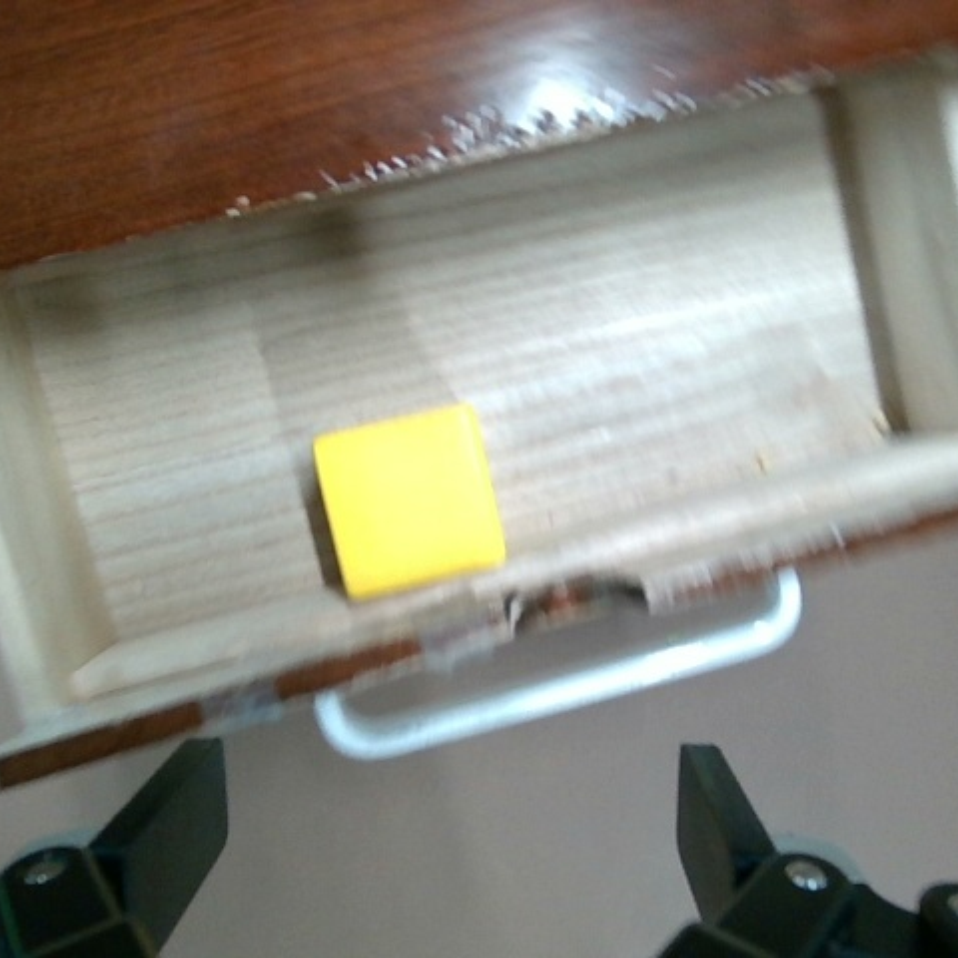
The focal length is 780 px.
In standard image coordinates, where y grows downward, which of the white handle or the block at [410, 497] has the smaller y value? Format: JSON
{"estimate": "the block"}

If the picture loses rows of pixels from its bottom, does the white handle outlast the block at [410, 497]? Format: JSON
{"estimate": "no"}

